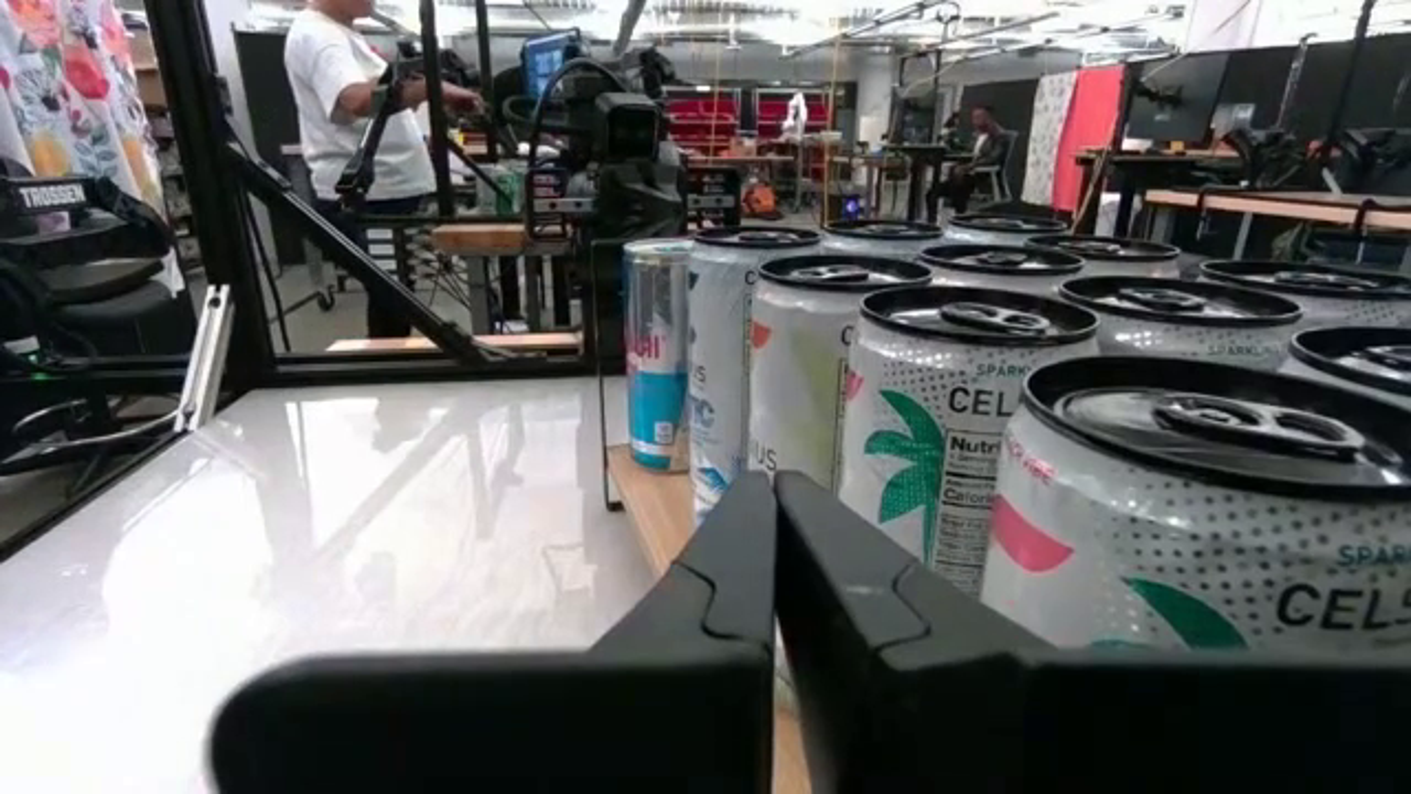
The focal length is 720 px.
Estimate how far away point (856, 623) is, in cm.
6.6
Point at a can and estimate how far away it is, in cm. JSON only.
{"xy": [653, 256], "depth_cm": 39.3}
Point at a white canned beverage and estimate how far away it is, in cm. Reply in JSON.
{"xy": [953, 342], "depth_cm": 15.2}
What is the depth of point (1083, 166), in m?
4.631
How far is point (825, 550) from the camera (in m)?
0.078
